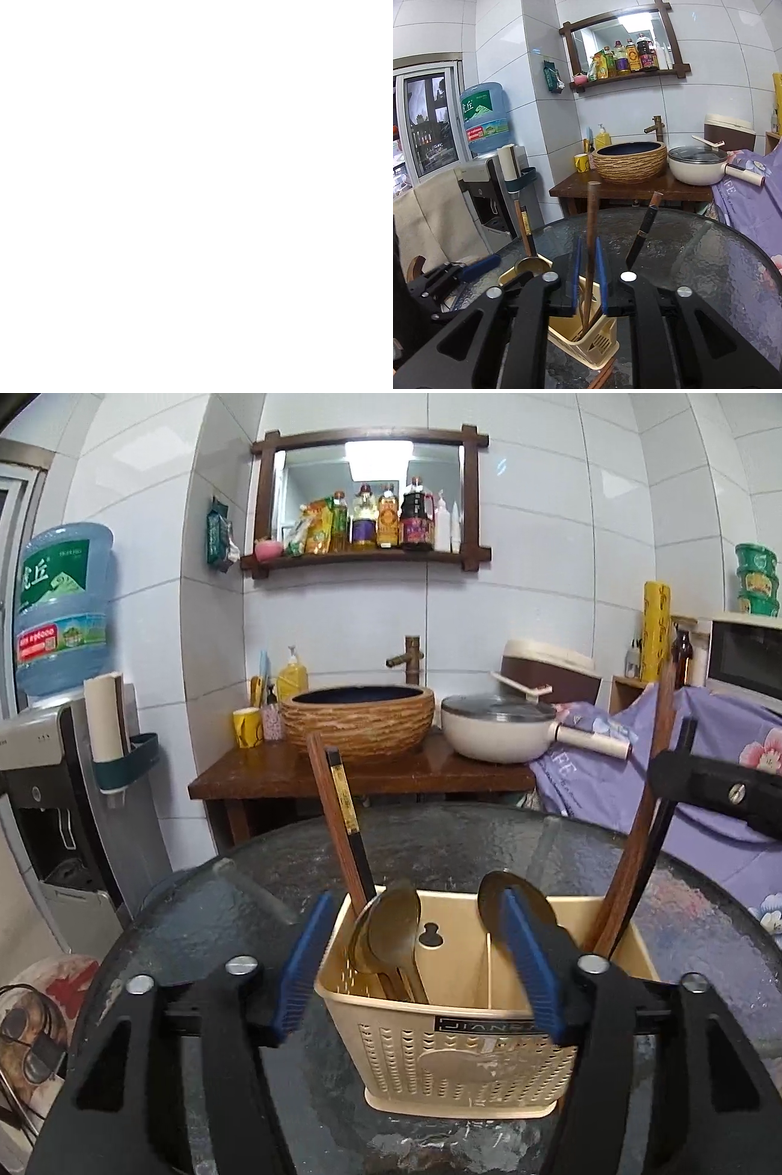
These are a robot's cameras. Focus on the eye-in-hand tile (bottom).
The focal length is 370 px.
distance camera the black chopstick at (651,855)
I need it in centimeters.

Roughly 13.9 cm.

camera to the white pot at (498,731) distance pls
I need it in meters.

Roughly 0.748 m.

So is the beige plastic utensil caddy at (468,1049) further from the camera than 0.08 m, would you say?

Yes.

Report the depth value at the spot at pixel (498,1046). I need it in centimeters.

Roughly 11.8 cm.

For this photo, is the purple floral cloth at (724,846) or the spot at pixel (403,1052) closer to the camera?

The spot at pixel (403,1052).

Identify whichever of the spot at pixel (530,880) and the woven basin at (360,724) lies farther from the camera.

The woven basin at (360,724).

